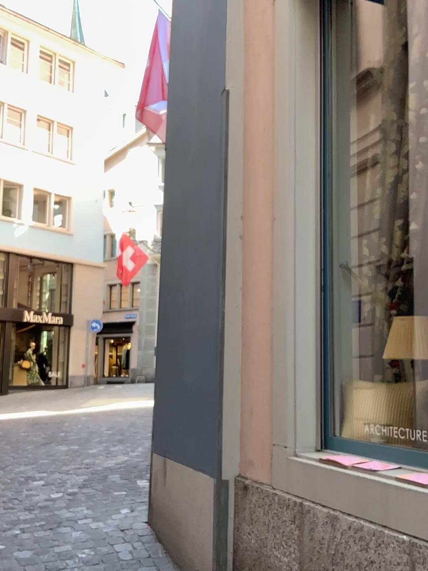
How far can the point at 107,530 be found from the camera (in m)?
3.91

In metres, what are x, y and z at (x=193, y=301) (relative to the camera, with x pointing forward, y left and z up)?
(3.52, 0.11, -0.09)

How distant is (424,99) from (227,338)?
1352 millimetres

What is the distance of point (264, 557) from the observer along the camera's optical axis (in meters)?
2.70

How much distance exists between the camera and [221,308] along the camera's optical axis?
3163 mm

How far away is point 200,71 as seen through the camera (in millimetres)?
3695

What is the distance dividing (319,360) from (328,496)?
1.85 ft

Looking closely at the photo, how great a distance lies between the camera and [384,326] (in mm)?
2838

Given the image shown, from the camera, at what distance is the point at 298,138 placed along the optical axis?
2860mm

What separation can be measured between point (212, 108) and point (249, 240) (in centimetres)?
86

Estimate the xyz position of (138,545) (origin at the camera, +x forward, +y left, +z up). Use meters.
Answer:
(3.69, 0.42, -1.44)

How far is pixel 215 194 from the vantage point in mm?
3371

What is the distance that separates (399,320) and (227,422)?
0.99m

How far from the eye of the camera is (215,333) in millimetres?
3235

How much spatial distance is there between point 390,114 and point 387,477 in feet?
5.42

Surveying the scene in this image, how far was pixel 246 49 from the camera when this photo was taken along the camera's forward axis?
10.5 ft

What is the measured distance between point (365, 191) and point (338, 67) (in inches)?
21.6

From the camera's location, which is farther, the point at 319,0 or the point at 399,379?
the point at 319,0

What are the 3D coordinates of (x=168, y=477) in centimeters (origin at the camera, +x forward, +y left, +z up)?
(359, 24, -104)
